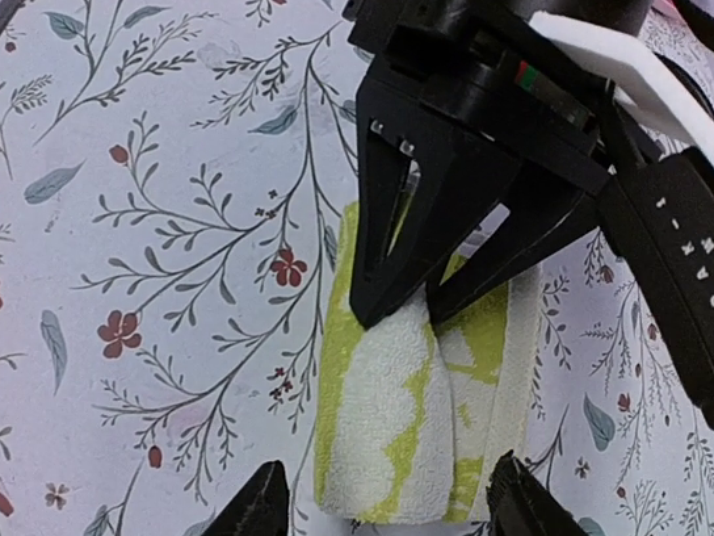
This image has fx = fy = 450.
**Question:** Estimate the true distance between point 8,189 and point 171,294. I need it in millimetres. Return JSON.
**Answer:** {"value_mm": 92}

**Question:** Estimate the true distance between point 252,202 and point 643,275. I need it in millimetres. Return JSON.
**Answer:** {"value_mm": 156}

**Question:** Estimate the true distance between point 117,535 and point 263,88. I need it in millimetres. Return JSON.
**Answer:** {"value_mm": 206}

**Question:** What's the camera's distance to point 643,275? I need it in millimetres. Return JSON.
**Answer:** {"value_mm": 67}

